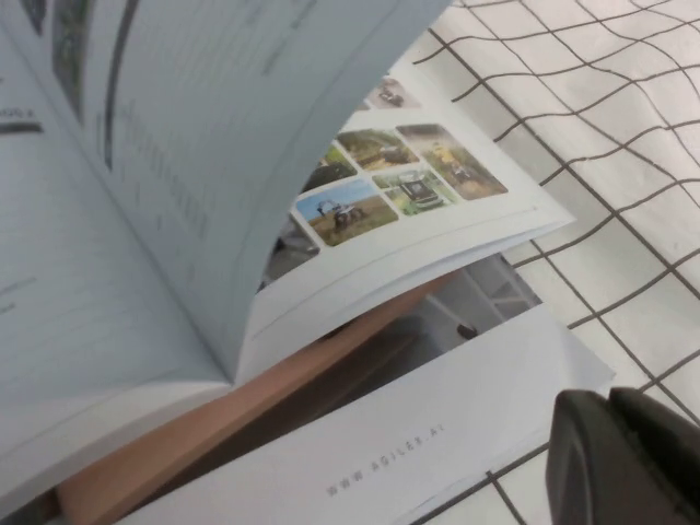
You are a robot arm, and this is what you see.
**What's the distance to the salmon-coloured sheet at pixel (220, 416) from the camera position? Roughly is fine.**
Looks like 246 mm.

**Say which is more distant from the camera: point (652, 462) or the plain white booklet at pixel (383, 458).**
It would be the plain white booklet at pixel (383, 458).

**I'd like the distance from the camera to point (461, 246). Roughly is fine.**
317 mm or so.

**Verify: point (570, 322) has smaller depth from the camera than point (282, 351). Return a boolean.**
False

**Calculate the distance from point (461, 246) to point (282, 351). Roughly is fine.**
Around 106 mm, point to point.

